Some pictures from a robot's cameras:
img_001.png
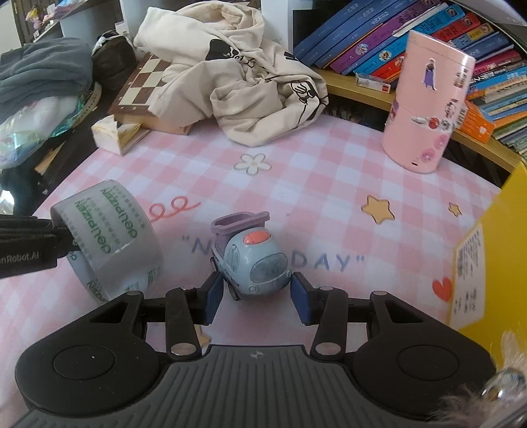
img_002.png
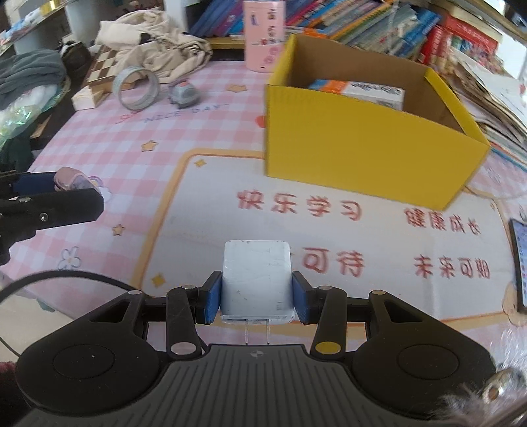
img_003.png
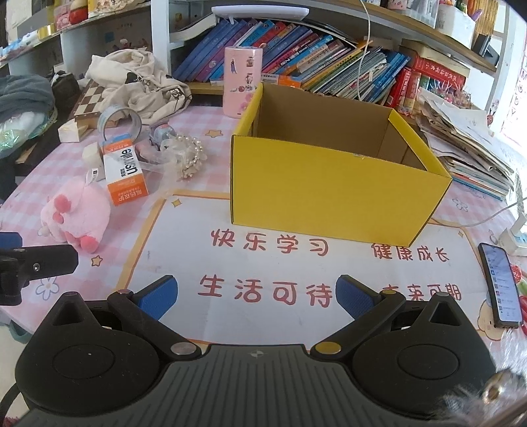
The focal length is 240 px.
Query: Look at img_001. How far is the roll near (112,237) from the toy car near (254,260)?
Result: 0.078 m
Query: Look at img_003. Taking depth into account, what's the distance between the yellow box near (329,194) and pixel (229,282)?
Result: 0.141 m
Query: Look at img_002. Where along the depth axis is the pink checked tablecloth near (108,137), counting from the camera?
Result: 0.356 m
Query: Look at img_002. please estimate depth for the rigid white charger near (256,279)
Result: 0.131 m
